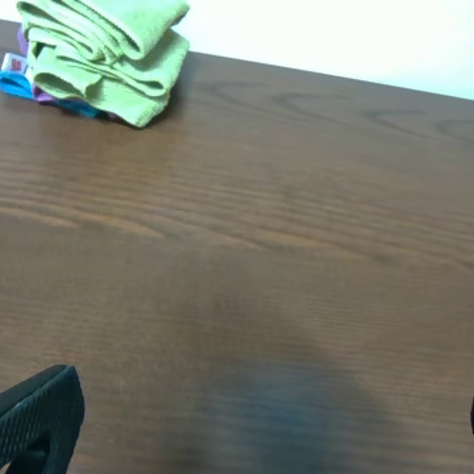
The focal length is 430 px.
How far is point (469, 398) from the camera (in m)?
0.265
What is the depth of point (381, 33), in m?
0.572
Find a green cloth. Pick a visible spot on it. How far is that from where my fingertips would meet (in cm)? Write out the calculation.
Where the fingertips would meet: at (270, 389), depth ≈ 9.5 cm
Green cloth: at (108, 50), depth ≈ 36.3 cm
Forward = object depth - fingertip depth = 36.3 - 9.5 = 26.8 cm
Right of the fingertips ≈ -14.1 cm
Down from the fingertips ≈ -19.3 cm
Distance = sqrt(forward^2 + right^2 + down^2) = sqrt(26.8^2 + (-14.1)^2 + (-19.3)^2) = 35.9 cm
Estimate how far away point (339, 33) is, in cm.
57.0
